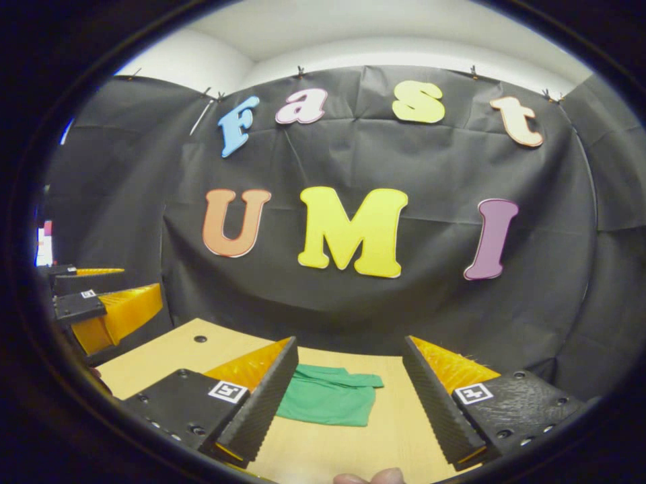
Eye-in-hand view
What's the camera's distance to the surface at (499, 199)? Answer: About 51 centimetres
In this picture, how far from the camera is the surface at (307, 293)? Answer: About 74 centimetres
From the surface at (211, 271), how far is the surface at (457, 237)? Answer: About 94 centimetres
what's the real distance the surface at (307, 293) to the surface at (396, 254) Answer: About 34 centimetres
For this photo, is the surface at (211, 271) or the surface at (514, 230) closer to the camera? Answer: The surface at (514, 230)
Find the distance between the surface at (499, 199) and the surface at (514, 230). Answer: About 13 centimetres
